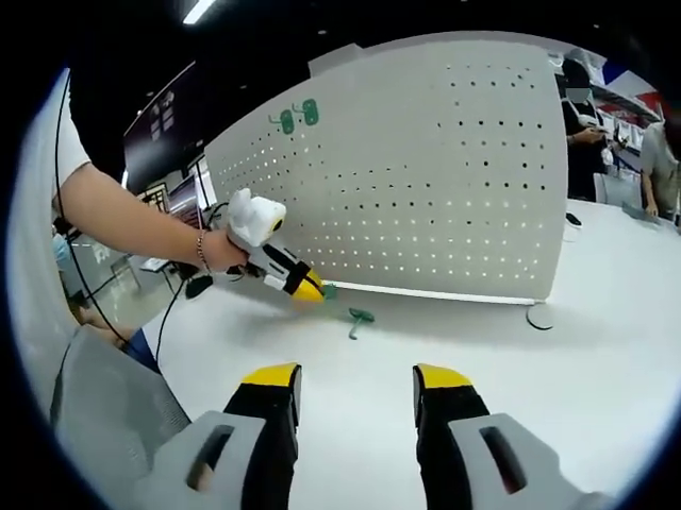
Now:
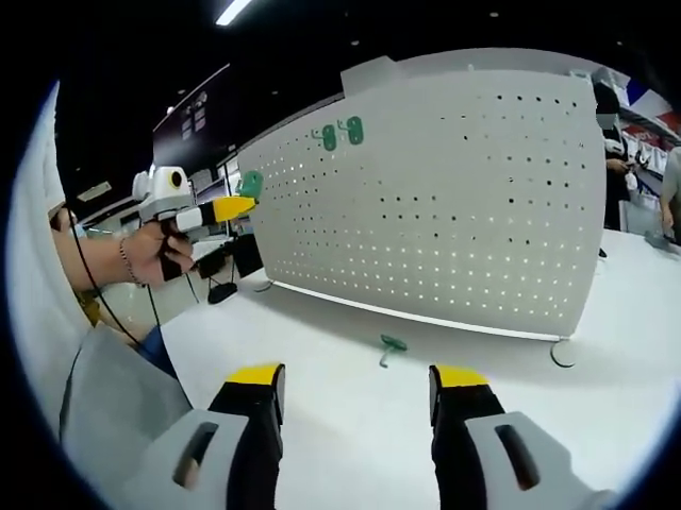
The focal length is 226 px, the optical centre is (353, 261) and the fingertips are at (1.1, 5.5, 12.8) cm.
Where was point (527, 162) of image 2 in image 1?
[488, 133]
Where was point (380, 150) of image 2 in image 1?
[336, 128]
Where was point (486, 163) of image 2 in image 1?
[447, 136]
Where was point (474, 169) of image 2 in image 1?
[433, 140]
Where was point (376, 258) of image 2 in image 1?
[338, 234]
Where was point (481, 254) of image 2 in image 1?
[444, 220]
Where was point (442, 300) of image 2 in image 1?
[407, 269]
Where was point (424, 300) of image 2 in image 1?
[389, 271]
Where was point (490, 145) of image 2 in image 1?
[449, 117]
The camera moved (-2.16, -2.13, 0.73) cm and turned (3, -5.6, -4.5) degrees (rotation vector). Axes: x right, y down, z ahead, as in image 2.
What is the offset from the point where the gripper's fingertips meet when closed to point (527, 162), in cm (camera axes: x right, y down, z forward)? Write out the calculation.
In image 1: (488, 133)
Lens distortion: too large to triangulate
Depth by eye ≈ 18.5 cm
Right of the camera ≈ 20.2 cm
Down from the camera ≈ -11.6 cm
Offset = (right, down, depth) − fingertips = (20.2, -11.6, 18.5) − (1.1, 5.5, 12.8) = (19.1, -17.1, 5.7) cm
Between the fingers? no
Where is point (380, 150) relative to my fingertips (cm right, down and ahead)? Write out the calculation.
In image 1: (336, 128)
Lens distortion: too large to triangulate
Depth by eye ≈ 28.8 cm
Right of the camera ≈ 3.8 cm
Down from the camera ≈ -15.6 cm
Offset = (right, down, depth) − fingertips = (3.8, -15.6, 28.8) − (1.1, 5.5, 12.8) = (2.7, -21.1, 16.0) cm
Between the fingers? no
